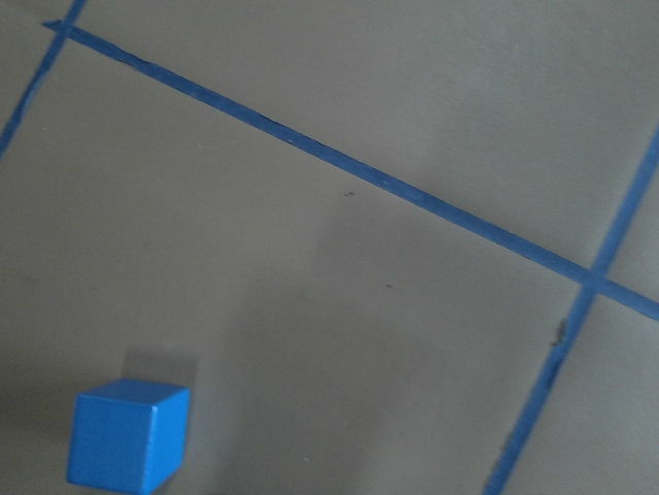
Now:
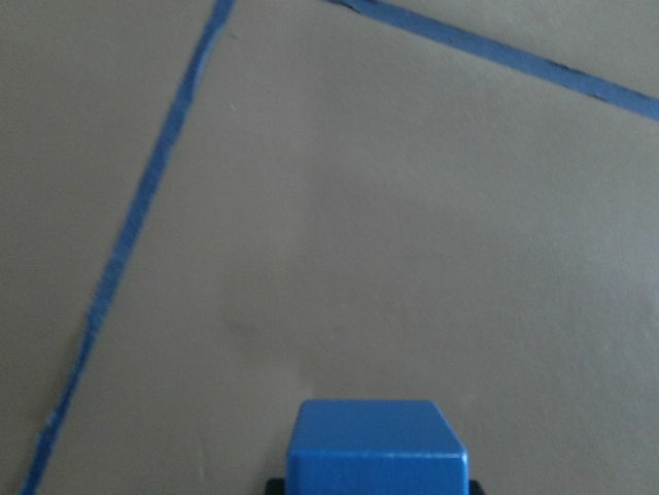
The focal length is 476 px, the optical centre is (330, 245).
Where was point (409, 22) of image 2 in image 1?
[169, 78]
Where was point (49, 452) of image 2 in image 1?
out of view
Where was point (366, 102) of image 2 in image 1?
[132, 132]
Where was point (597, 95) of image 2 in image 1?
[289, 140]
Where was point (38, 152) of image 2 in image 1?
out of view
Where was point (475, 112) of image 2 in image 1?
[204, 146]
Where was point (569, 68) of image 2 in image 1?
[273, 119]
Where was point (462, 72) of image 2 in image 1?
[200, 117]
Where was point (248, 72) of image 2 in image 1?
[58, 106]
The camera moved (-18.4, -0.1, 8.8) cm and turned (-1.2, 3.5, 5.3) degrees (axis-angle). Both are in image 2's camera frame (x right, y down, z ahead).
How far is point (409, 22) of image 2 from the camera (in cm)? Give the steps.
In image 1: (169, 78)
Lens distortion: small
Without the rotation = (169, 78) rotated by (1.2, -3.5, -5.3) degrees = (119, 80)
Parallax in x = 119 - 409 = -290 px
Pixels from centre = 119 - 330 = -211 px
Depth = (focal length × move right - pixels from centre × move ahead) / parallax = (476 × (-18.4) - (-211) × 8.8) / (-290) = (-8758.4 - (-1856.8)) / (-290) = -6901.6 / (-290) = 23.8 cm
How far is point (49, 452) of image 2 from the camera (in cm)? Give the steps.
In image 1: out of view, so can't triangulate
Depth by eye ≈ 23.3 cm
